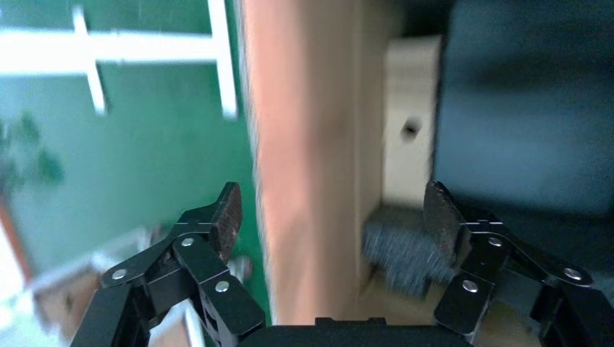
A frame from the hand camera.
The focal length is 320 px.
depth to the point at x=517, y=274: 4.0 in
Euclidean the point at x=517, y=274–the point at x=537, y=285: 0.2 in
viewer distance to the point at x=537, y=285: 3.8 in
